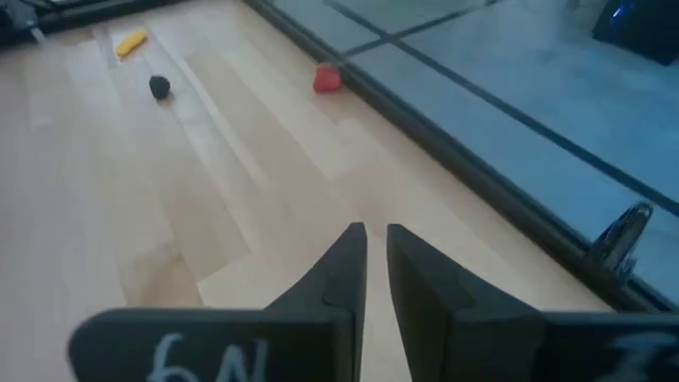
- Find the distance between the spot at x=571, y=66 and the camera.
- 6.6 feet
- Tell me: the spot at x=472, y=97 or the spot at x=541, y=146, which is nearer the camera?
- the spot at x=541, y=146
- Can you measure the spot at x=571, y=66 to the spot at x=255, y=137?
- 7.5 feet
- Please report the distance between the lens and the spot at x=98, y=198.
- 1.0 feet
- Out of the spot at x=376, y=97 and the spot at x=643, y=44, which one is the farther away?
- the spot at x=643, y=44
- Camera distance of the spot at x=255, y=137?
- 1.2 feet
